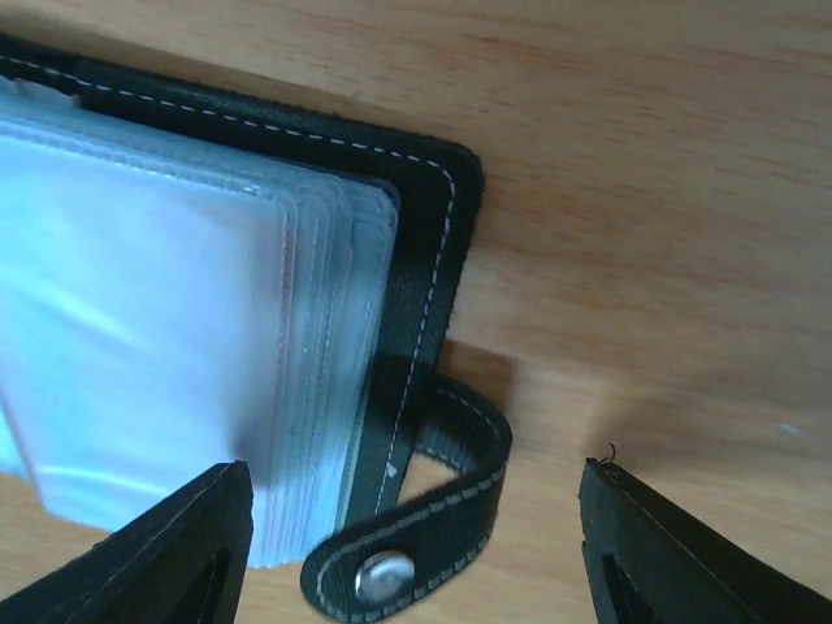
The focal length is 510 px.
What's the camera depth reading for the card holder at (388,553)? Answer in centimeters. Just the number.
8
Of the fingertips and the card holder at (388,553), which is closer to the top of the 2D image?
the fingertips
